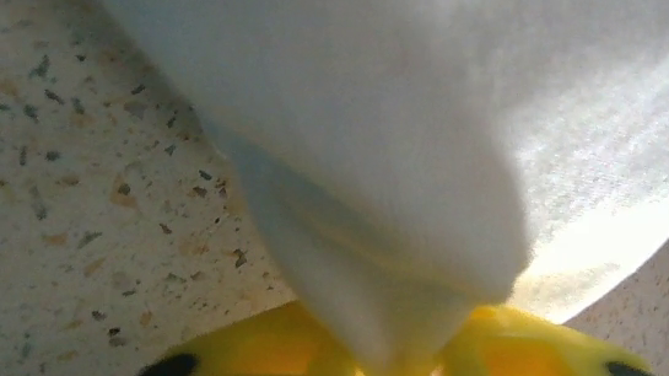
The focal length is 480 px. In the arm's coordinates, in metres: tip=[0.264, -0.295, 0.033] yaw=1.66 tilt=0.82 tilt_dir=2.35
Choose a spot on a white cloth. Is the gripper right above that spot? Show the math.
White cloth: at (475, 64)
Where the gripper would land: (341, 284)
Error right in the image ≈ 0.015 m
Error up in the image ≈ 0.049 m
Image right, in the arm's axes = (cos(yaw), sin(yaw)) = (cos(1.66), sin(1.66)) = (-0.089, 0.996)
Image up, in the arm's axes = (-sin(yaw), cos(yaw)) = (-0.996, -0.089)
Move = error right × image right + error up × image up = 0.015 × (-0.089, 0.996) + 0.049 × (-0.996, -0.089) = (-0.050, 0.011) m
Goal = tip + move = (0.264, -0.295) + (-0.050, 0.011) = (0.214, -0.284) m
Distance to move = √((-0.050)² + 0.011²) = 0.051 m
Lined up (within 0.02 m)? 0.051 ≥ 0.02, so no
